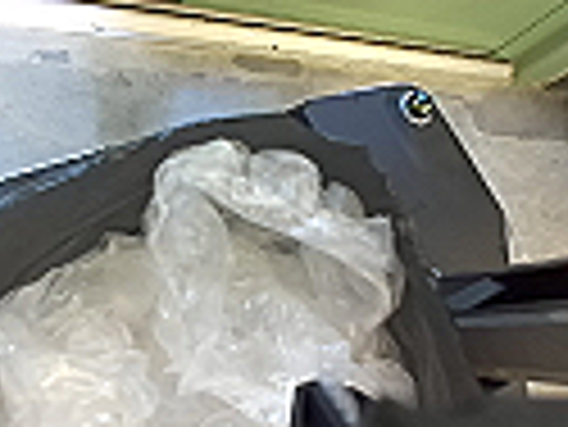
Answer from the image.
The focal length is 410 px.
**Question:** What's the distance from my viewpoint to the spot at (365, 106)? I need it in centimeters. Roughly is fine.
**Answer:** It's 61 cm away.

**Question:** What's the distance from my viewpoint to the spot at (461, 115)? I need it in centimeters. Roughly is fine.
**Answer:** It's 112 cm away.

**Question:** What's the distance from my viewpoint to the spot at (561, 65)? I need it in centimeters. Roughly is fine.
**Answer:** It's 122 cm away.

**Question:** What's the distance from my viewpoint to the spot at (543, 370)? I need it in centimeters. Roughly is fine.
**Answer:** It's 24 cm away.

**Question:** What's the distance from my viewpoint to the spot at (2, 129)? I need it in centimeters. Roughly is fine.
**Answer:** It's 66 cm away.

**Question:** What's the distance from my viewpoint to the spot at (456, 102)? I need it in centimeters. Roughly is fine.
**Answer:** It's 113 cm away.

